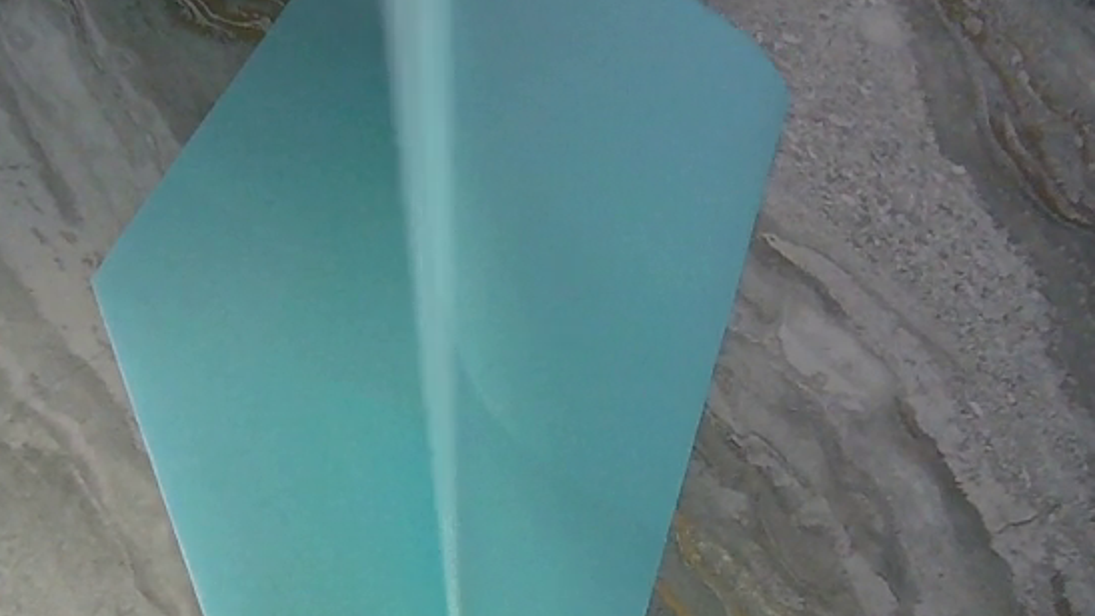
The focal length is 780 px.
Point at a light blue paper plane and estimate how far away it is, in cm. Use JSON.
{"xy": [607, 115], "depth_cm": 15.0}
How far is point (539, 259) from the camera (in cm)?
13.7
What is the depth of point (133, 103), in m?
0.13
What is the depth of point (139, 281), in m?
0.12
